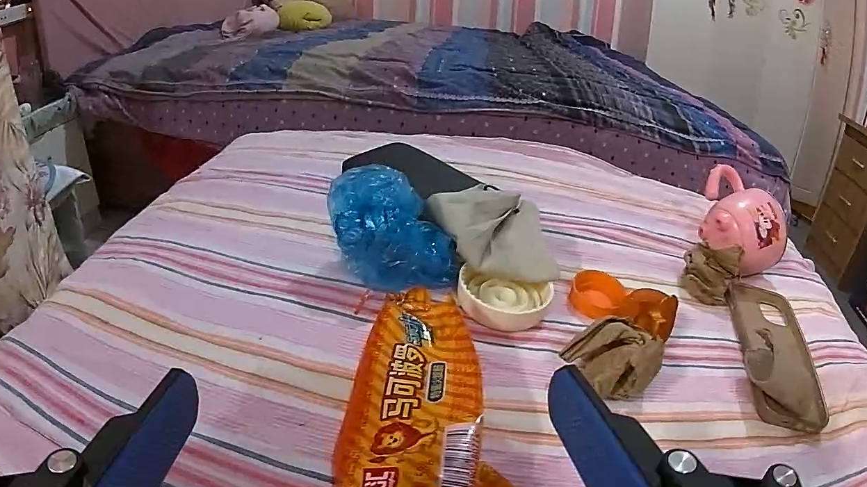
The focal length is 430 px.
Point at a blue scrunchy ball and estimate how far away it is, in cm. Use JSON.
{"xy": [395, 251], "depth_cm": 25.2}
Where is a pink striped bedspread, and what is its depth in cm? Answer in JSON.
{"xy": [229, 282], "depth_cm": 27.0}
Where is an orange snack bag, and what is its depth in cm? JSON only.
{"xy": [407, 445], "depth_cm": 15.7}
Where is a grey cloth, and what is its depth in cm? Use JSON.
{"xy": [496, 226], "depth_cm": 27.1}
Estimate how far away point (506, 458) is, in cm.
17.2
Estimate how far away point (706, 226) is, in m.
0.299
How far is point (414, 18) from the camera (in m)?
2.495
